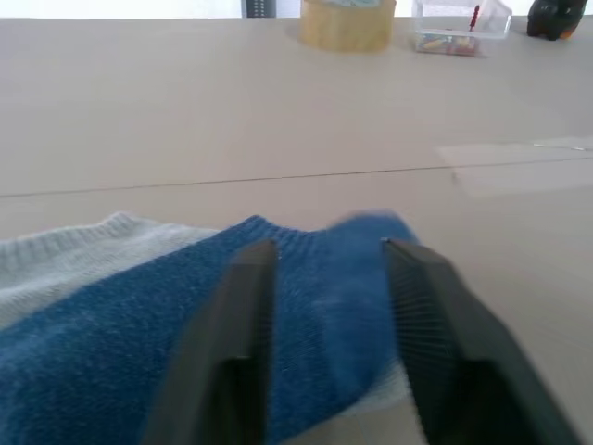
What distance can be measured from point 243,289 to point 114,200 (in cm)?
19.6

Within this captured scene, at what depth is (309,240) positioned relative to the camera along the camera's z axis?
160mm

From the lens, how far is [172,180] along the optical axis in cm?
25.2

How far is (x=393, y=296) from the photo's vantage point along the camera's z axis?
0.093m

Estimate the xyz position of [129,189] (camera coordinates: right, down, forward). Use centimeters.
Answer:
(-11.2, -2.3, 24.4)

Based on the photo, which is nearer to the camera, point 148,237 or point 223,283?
point 223,283

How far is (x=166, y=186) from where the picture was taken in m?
0.247

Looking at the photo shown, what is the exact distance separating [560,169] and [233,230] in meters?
0.252

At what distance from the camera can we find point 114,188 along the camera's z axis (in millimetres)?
245

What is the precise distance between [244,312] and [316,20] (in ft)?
1.576

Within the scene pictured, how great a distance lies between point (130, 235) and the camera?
0.163 metres

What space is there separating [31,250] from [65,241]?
0.039 feet

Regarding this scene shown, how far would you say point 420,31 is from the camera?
0.480 metres

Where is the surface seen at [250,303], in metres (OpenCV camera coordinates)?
(-0.009, 0.015, 0.069)

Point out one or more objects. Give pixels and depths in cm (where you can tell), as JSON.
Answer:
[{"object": "royal blue sock", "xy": [120, 348]}, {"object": "pale grey sock", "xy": [65, 255], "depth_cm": 14.6}]

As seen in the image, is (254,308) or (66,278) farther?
(66,278)

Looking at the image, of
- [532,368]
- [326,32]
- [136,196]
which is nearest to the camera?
[532,368]

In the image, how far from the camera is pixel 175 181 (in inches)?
9.90
